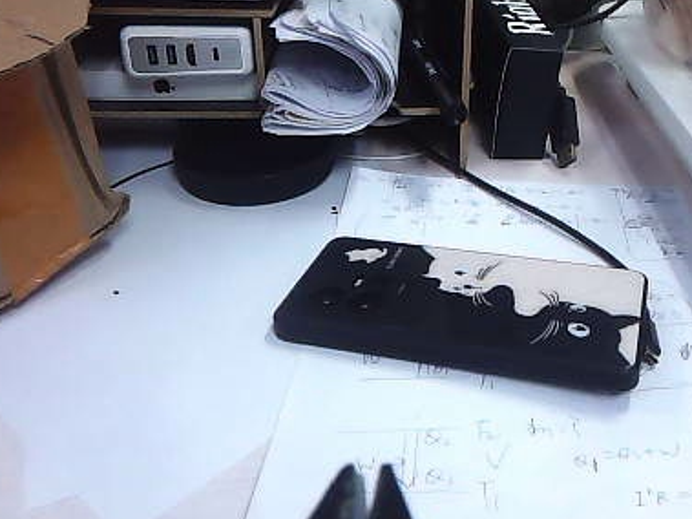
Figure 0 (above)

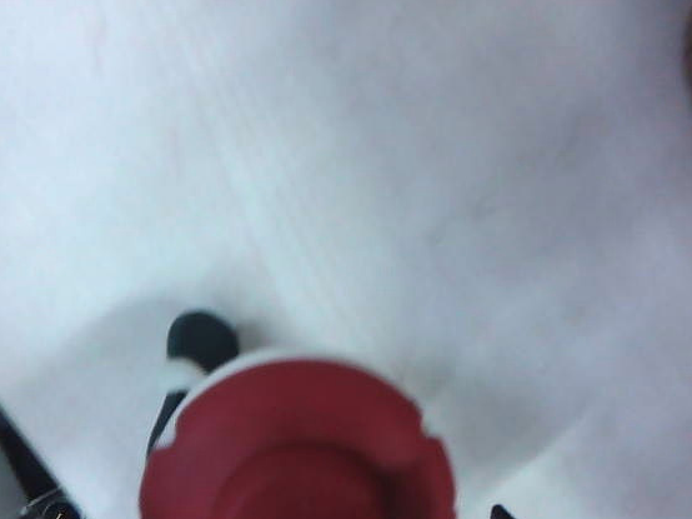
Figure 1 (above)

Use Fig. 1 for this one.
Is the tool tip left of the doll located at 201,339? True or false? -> false
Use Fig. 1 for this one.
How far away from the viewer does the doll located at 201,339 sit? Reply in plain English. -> It's 16.3 cm away.
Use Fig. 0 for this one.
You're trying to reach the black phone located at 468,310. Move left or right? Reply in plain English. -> I'm going with right.
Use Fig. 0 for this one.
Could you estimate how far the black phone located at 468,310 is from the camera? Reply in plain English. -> The camera is 38.6 cm from the black phone located at 468,310.
